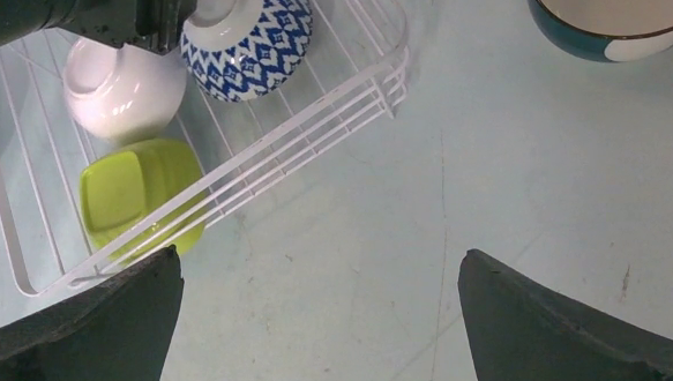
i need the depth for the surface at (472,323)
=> 13.6 cm
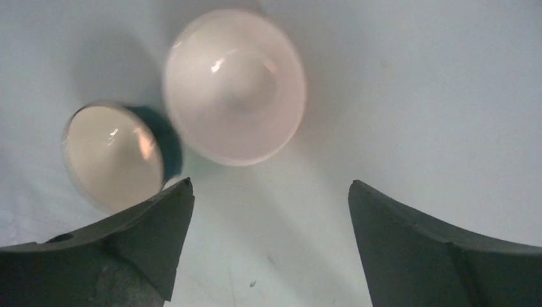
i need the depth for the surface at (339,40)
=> 23.6 cm
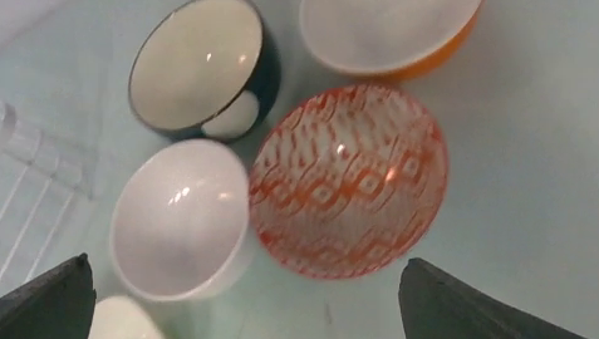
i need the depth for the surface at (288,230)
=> 33.2 cm
